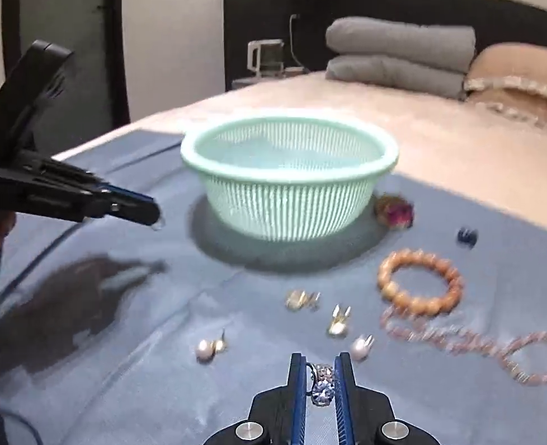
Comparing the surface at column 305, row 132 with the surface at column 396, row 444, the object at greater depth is the surface at column 305, row 132.
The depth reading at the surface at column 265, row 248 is 307 millimetres.
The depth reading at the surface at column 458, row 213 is 355 millimetres.
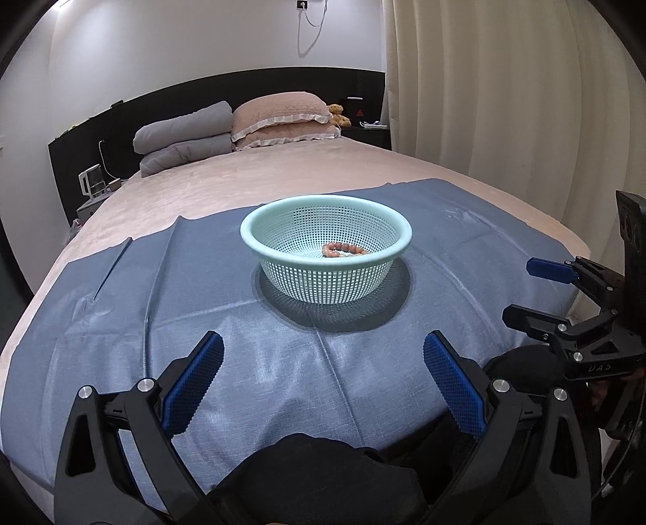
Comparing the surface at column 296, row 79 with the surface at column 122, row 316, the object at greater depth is the surface at column 296, row 79.
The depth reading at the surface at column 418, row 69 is 1229 millimetres.
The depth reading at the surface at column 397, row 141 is 1678 millimetres.
